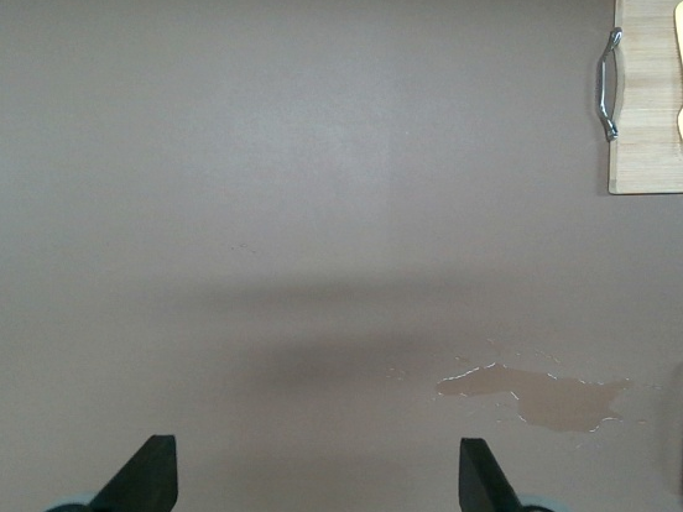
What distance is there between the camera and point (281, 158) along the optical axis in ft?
1.741

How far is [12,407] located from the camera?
0.560m

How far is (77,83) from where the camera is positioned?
1.699 feet

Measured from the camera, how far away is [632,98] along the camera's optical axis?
0.523 meters

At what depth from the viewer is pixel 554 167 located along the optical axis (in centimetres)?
53.6

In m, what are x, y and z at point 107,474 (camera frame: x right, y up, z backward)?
(-0.282, -0.263, -0.571)

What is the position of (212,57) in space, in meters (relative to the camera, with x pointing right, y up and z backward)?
(-0.138, 0.212, -0.517)

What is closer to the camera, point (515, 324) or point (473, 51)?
point (473, 51)

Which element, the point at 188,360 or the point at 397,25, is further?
the point at 188,360

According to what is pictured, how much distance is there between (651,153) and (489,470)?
0.536m

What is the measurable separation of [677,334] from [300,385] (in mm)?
457

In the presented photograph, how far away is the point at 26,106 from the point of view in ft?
1.706

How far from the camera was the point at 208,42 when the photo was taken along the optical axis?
51.5 cm

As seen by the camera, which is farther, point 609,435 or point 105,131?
point 609,435

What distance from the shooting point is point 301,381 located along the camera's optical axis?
0.562 metres

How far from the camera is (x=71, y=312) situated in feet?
1.796

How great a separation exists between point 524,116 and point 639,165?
142 millimetres

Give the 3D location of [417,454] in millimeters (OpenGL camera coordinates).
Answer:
(93, -242, -575)

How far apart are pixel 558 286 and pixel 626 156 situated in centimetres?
16.3

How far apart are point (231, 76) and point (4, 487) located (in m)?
0.554

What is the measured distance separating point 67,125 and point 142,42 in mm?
121
